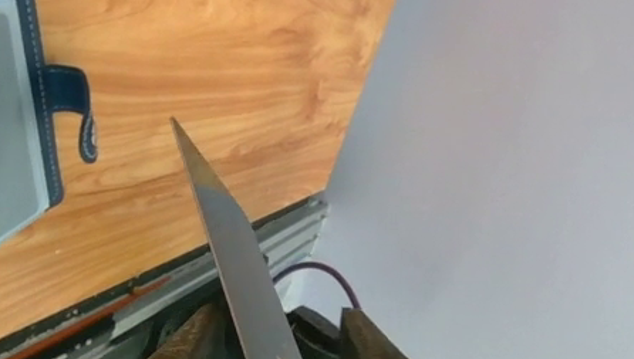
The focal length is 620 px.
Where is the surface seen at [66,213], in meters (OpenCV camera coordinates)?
(-0.120, 0.016, 0.287)

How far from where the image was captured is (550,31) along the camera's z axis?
2.286ft

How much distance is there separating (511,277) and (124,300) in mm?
512

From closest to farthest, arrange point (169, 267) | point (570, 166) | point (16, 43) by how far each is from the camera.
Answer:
point (16, 43), point (169, 267), point (570, 166)

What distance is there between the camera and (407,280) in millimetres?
790

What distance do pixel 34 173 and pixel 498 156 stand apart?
0.59 m

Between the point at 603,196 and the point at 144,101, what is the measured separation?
0.56 m

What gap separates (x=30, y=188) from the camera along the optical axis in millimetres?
243

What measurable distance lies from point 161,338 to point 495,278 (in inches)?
18.09

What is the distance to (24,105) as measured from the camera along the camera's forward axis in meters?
0.23

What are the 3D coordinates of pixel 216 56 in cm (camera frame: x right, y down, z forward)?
(-5.9, -7.2, 36.7)

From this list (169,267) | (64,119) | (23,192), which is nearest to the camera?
(23,192)

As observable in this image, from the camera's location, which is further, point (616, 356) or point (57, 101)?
point (616, 356)

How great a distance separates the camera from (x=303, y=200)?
2.483ft

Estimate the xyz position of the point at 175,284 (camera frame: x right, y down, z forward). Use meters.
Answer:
(-0.106, 0.078, 0.449)

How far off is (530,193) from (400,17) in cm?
25.4

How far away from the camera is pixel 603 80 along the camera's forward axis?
0.69m

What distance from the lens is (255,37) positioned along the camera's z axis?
408 millimetres

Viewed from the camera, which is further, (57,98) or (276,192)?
(276,192)

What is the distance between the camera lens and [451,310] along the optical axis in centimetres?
77.8

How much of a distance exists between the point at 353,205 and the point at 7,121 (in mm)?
602

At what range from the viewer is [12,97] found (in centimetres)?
21.8

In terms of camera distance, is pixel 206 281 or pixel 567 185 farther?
pixel 567 185
